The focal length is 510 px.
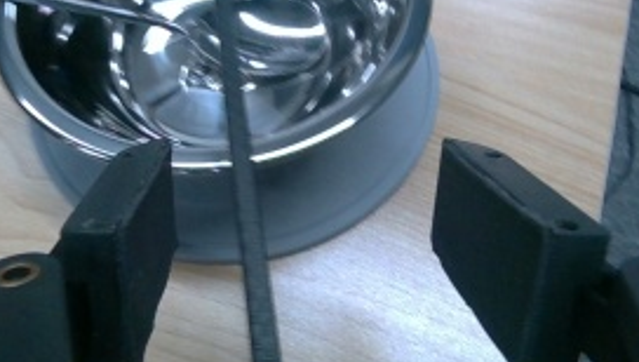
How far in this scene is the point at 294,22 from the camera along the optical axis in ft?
0.613

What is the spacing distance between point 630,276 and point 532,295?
1.2cm

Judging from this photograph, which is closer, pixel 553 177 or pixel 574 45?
pixel 553 177

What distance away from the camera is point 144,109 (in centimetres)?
18.1

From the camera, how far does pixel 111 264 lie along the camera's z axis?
0.067 m

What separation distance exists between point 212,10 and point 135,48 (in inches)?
1.30

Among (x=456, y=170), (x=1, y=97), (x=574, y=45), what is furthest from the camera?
(x=574, y=45)

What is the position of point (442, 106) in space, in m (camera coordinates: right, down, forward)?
(0.045, -0.028, 0.196)

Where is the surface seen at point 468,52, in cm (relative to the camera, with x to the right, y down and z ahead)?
(5.9, -5.1, 20.7)

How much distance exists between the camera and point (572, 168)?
0.188 metres

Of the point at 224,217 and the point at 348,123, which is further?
the point at 224,217

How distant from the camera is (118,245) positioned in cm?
6.7

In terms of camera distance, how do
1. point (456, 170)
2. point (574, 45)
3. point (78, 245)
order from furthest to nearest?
point (574, 45)
point (456, 170)
point (78, 245)

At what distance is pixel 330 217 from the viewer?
0.171 m

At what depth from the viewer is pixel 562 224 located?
0.247ft

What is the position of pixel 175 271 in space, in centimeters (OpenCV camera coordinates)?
(-4.7, 2.9, 16.3)

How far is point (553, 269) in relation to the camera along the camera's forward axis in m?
0.075

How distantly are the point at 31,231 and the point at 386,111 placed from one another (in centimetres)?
13.2

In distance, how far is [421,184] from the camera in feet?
0.597

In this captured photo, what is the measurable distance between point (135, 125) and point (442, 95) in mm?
115

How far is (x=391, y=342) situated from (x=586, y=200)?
83mm

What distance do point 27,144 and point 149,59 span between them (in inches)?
2.18
